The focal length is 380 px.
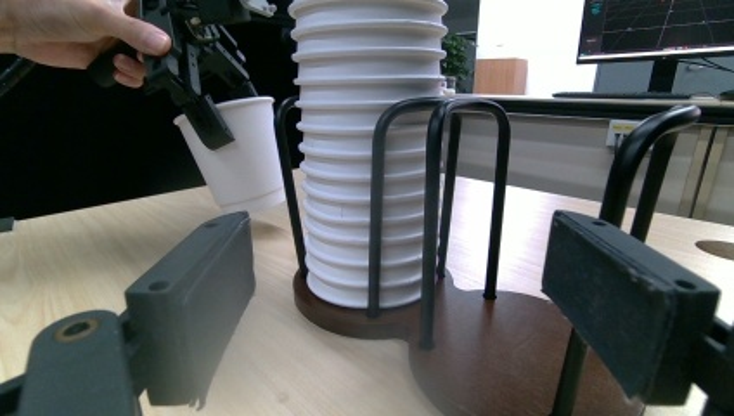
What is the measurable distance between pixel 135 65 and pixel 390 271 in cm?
27.4

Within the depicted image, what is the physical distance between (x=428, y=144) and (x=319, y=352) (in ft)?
0.406

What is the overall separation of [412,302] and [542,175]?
1422mm

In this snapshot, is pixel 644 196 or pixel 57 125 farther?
pixel 57 125

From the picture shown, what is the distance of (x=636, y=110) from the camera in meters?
1.063

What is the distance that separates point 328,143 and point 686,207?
143.3 centimetres

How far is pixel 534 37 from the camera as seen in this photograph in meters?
4.007

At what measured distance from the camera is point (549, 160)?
144.2 cm

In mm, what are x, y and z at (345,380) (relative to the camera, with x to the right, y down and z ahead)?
(-10, 84, 183)

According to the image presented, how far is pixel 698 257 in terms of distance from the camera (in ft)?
1.032

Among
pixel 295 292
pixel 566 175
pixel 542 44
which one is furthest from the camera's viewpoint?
pixel 542 44

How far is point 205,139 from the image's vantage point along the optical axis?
0.983ft

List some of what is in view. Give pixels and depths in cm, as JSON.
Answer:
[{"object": "cup", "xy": [238, 156], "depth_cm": 31.5}]

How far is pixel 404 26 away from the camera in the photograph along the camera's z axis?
0.578 feet

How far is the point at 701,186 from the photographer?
3.794 feet

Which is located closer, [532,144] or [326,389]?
[326,389]

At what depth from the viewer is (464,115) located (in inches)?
64.46

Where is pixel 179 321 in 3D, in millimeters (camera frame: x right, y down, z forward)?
(-33, 20, 66)
